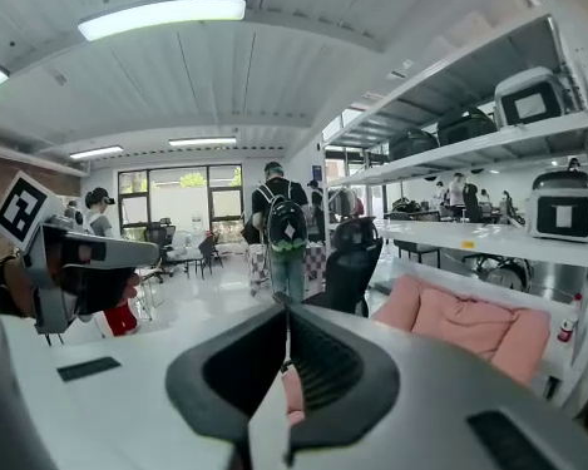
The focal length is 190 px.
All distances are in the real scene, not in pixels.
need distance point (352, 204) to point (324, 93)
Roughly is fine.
3.5 m.
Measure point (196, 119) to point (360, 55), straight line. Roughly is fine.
2.6 m.
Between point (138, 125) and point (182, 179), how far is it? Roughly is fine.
2.2 m.
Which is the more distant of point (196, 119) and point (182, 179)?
Point (182, 179).
